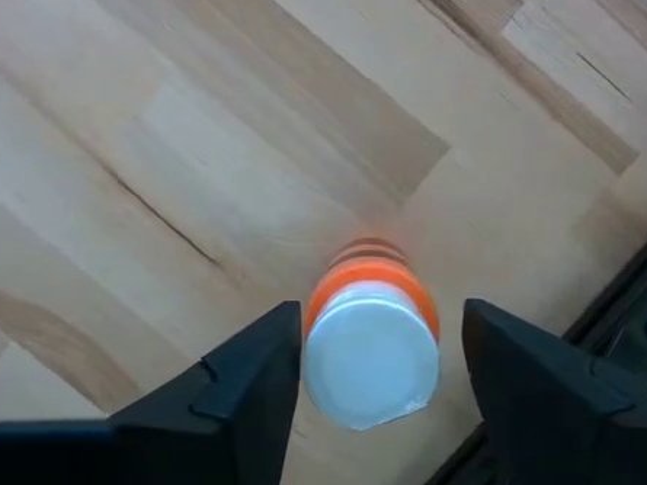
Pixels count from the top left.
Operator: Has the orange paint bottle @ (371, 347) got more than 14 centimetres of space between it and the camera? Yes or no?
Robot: No.
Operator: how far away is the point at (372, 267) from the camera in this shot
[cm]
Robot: 11.0 centimetres, roughly.
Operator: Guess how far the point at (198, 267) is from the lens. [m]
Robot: Looks like 0.196 metres.
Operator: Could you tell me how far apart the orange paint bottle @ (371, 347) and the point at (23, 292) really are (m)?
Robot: approx 0.178 metres
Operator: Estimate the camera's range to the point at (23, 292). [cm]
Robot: I'd estimate 20.6 centimetres.
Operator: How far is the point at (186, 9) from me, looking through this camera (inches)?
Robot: 7.2 inches from the camera.
